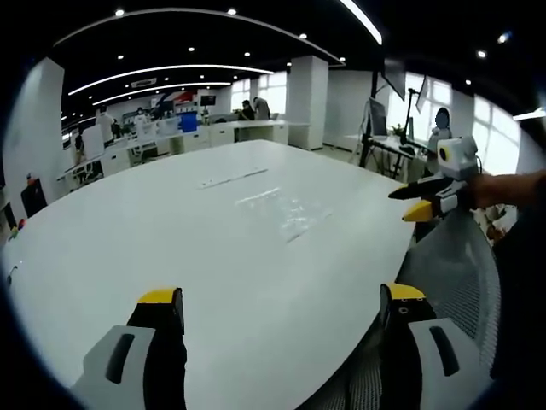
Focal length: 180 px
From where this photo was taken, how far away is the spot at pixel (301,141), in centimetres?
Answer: 453.4 centimetres.
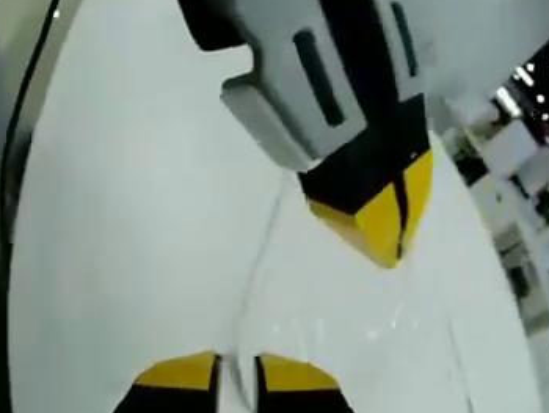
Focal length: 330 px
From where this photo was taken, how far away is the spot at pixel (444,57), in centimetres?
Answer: 216.5 centimetres.
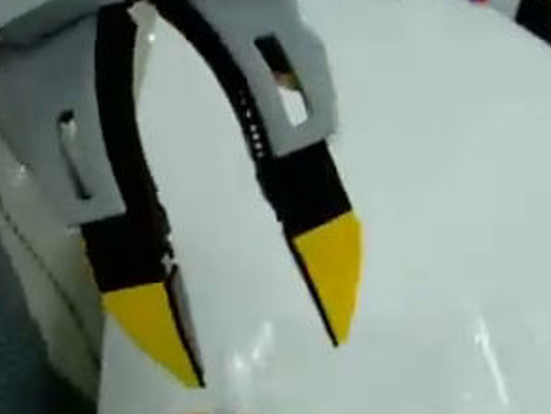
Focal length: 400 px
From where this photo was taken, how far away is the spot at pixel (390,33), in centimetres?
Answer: 66.3 centimetres.
